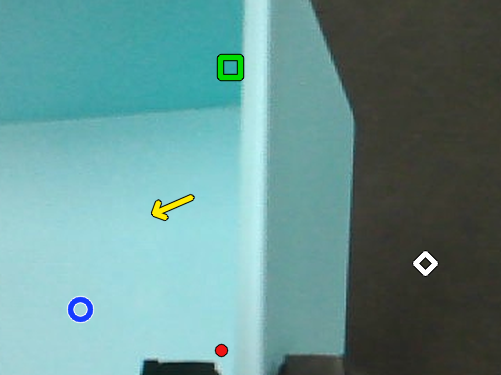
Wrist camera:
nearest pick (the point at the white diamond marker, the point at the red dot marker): the point at the red dot marker
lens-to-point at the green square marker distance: 215 millimetres
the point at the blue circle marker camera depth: 222 millimetres
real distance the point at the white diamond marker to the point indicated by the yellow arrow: 382 millimetres
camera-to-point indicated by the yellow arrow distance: 228 millimetres
